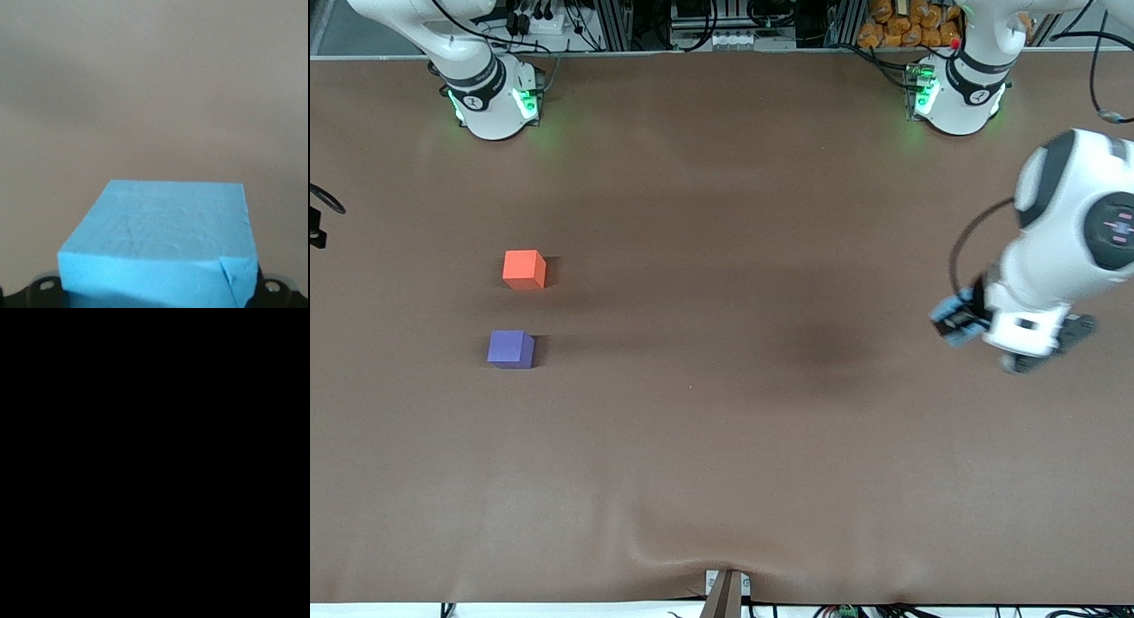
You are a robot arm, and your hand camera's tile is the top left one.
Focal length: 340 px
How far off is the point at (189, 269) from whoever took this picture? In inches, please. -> 4.0 inches
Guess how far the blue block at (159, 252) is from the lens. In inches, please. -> 4.2 inches
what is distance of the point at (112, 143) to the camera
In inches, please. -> 16.1 inches
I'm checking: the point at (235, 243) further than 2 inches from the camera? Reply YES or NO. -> YES
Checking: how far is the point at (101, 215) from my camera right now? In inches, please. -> 5.2 inches
